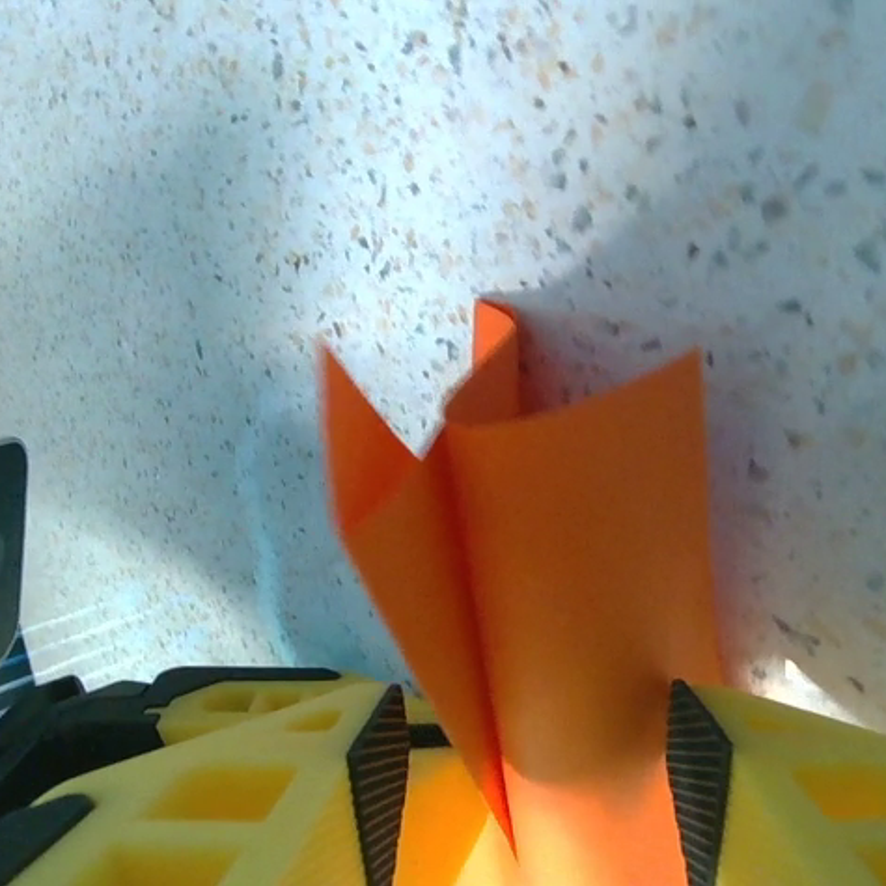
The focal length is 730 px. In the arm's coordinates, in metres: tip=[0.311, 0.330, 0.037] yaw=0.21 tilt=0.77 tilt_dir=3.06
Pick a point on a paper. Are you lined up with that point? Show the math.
Paper: pixel (562, 573)
Going straight down, the gripper lands at: (575, 695)
Error right in the picture ≈ 0.000 m
Error up in the picture ≈ 0.017 m
Picture right, in the arm's axes = (cos(yaw), sin(yaw)) = (cos(0.21), sin(0.21)) = (0.978, 0.208)
Picture up, in the arm's axes = (-sin(yaw), cos(yaw)) = (-0.208, 0.978)
Move = error right × picture right + error up × picture up = 0.000 × (0.978, 0.208) + 0.017 × (-0.208, 0.978) = (-0.004, 0.017) m
Goal = tip + move = (0.311, 0.330) + (-0.004, 0.017) = (0.307, 0.347) m
Distance to move = √((-0.004)² + 0.017²) = 0.017 m
Lined up (within 0.02 m)? 0.017 < 0.02, so yes
